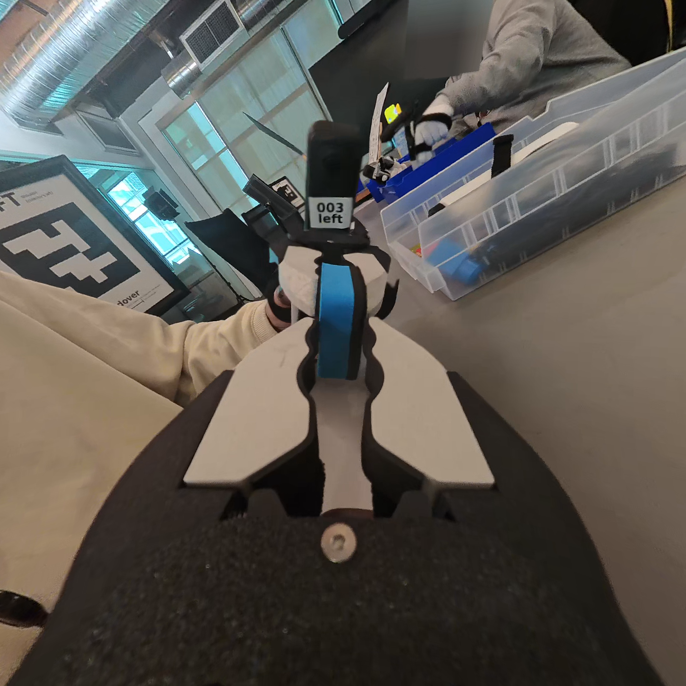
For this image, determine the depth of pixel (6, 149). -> Approx. 93 inches
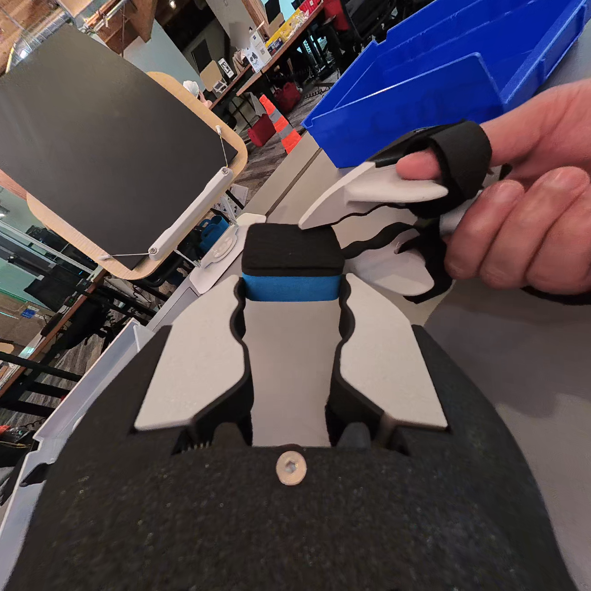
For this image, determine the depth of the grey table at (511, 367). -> Approx. 6 inches
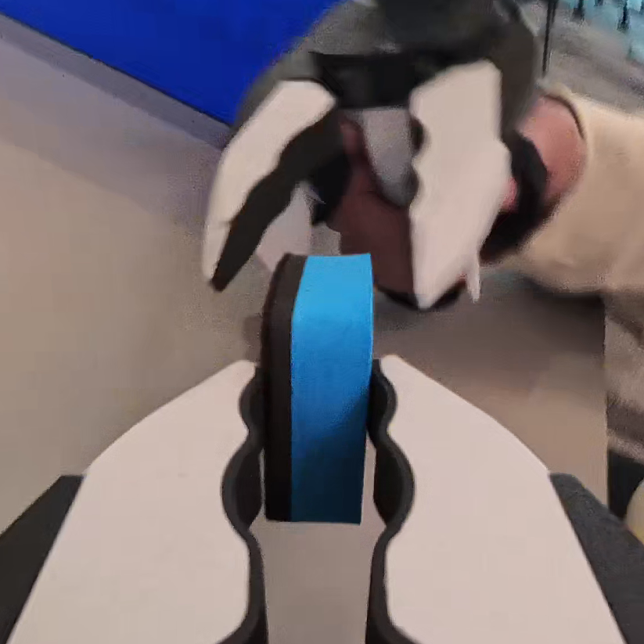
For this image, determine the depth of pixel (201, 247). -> Approx. 13 inches
